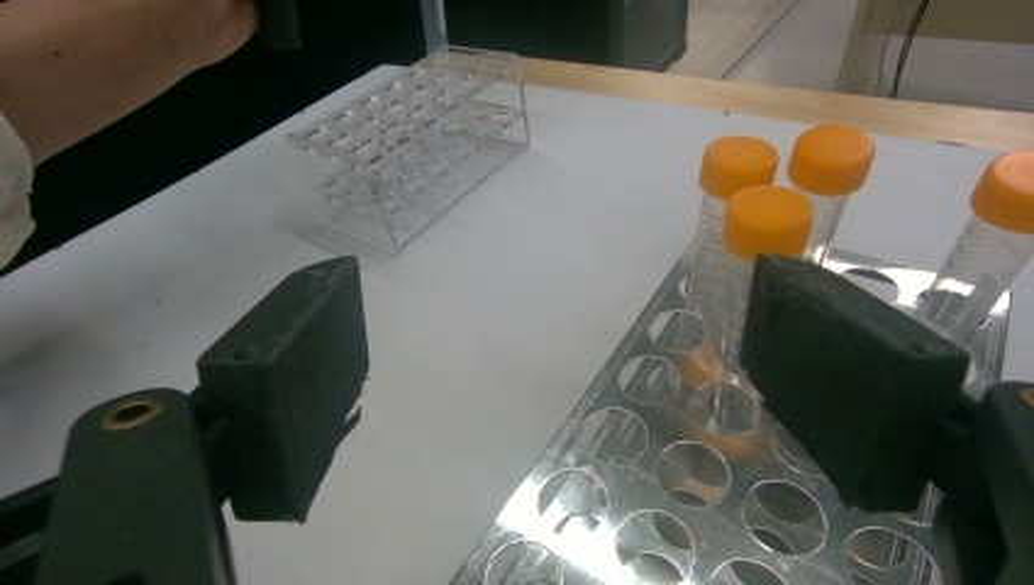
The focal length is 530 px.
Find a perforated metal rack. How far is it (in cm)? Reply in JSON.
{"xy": [674, 493], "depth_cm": 14.0}
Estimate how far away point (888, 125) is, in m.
0.412
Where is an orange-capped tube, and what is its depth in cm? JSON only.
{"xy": [993, 252], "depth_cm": 14.1}
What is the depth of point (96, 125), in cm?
28.2
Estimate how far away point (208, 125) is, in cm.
75.5
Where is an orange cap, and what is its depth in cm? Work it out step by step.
Position in the image: (835, 149)
Edges: (820, 192), (842, 128)
Apparent span = sqrt((842 - 820)^2 + (192 - 128)^2) = 68 px
True span ≈ 2.0 cm
Depth = focal length * true span / apparent span = 530 * 2.0 / 68 = 15.6 cm
